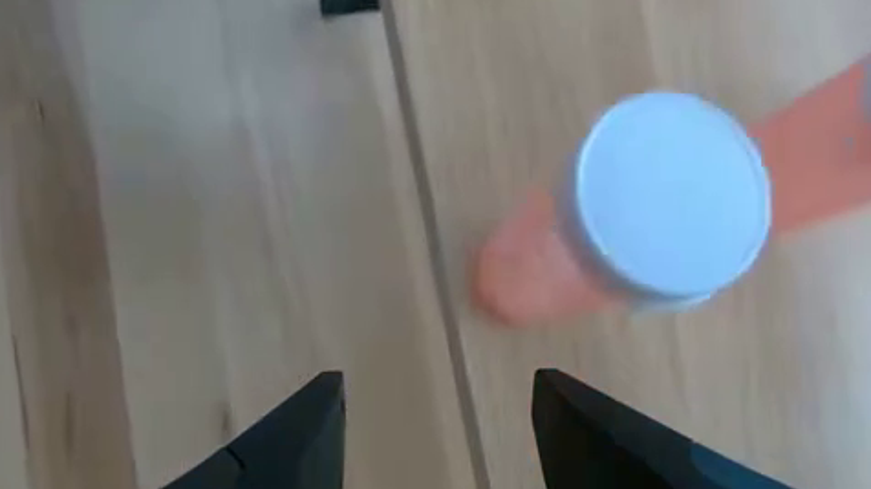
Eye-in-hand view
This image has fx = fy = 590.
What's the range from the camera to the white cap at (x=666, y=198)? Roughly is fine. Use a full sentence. The distance between the lens and the white cap at (x=666, y=198) is 3 in.
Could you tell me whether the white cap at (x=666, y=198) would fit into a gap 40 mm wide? Yes.
